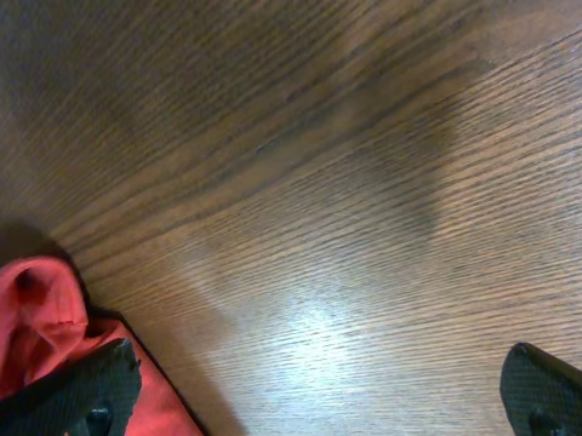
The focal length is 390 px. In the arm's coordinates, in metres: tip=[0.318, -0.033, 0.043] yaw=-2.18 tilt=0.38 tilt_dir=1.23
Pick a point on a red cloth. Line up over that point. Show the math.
Red cloth: at (10, 315)
Spot straight below the gripper: (376, 243)
Gap right in the image ≈ -0.180 m
Gap up in the image ≈ -0.069 m
Image right, in the arm's axes = (cos(yaw), sin(yaw)) = (cos(-2.18), sin(-2.18)) = (-0.572, -0.820)
Image up, in the arm's axes = (-sin(yaw), cos(yaw)) = (0.820, -0.572)
Move = gap right × image right + gap up × image up = -0.180 × (-0.572, -0.820) + (-0.069) × (0.820, -0.572) = (0.046, 0.187) m
Goal = tip + move = (0.318, -0.033) + (0.046, 0.187) = (0.364, 0.154) m
Distance to move = √(0.046² + 0.187²) = 0.193 m
Lined up to begin with (within 0.02 m)? 0.193 ≥ 0.02, so no
